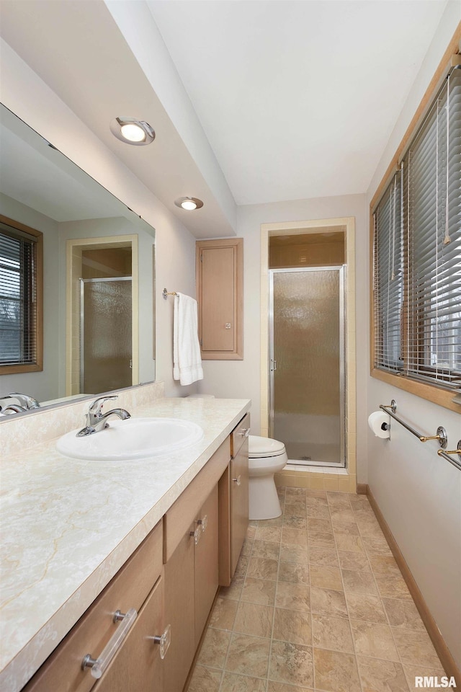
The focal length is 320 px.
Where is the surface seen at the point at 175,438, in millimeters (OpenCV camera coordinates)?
(-213, 357, 1253)

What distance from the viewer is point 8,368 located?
100 cm

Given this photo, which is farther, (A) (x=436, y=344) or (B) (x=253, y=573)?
(B) (x=253, y=573)

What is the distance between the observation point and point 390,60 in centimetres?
139

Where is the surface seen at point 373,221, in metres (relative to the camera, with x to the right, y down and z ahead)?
(1.05, -0.91, 2.38)

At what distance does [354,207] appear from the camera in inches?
103

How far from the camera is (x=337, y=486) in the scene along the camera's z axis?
102 inches

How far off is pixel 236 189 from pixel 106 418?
2.08 m

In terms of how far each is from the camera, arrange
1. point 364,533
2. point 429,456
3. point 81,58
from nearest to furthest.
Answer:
point 81,58 < point 429,456 < point 364,533

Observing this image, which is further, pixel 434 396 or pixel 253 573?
pixel 253 573

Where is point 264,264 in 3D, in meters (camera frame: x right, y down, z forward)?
(0.29, -0.69, 2.77)

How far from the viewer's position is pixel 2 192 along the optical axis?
97cm

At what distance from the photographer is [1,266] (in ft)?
3.22

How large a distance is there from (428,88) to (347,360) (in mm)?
1773

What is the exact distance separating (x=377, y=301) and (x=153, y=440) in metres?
1.79

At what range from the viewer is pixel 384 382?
2045 mm

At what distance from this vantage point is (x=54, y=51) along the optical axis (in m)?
0.99

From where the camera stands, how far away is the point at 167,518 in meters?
0.76

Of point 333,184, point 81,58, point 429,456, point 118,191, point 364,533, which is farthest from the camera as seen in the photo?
point 333,184

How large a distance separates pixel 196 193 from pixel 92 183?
2.44ft

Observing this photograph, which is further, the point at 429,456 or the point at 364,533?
the point at 364,533

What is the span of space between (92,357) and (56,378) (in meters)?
0.23

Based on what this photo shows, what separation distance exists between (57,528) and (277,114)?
200cm
